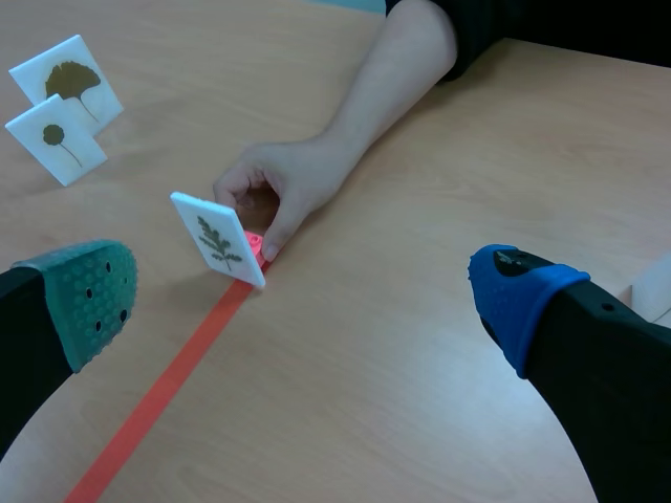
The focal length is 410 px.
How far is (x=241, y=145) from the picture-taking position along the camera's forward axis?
0.47 meters

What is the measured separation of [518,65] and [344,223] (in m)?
0.33

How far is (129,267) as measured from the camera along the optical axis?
11.2cm

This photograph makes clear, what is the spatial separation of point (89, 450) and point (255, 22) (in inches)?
23.51

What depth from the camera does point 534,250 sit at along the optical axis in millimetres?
363

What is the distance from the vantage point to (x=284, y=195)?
0.36 metres

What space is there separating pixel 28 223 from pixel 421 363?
0.42 m

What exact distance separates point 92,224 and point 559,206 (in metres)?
0.47

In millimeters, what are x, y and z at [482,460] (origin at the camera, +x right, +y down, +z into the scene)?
(95, 143, 275)

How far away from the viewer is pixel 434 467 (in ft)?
0.90

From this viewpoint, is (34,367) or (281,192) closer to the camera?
(34,367)

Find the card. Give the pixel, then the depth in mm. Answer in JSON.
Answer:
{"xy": [218, 239], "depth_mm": 323}

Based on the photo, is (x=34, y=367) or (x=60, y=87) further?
(x=60, y=87)

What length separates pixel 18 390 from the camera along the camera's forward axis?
8.2 centimetres

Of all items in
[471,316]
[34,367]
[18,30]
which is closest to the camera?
[34,367]

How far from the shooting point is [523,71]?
509 millimetres

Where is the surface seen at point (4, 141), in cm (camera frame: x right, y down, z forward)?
(-42.5, -13.5, 51.0)

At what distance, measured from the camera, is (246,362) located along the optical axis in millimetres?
325
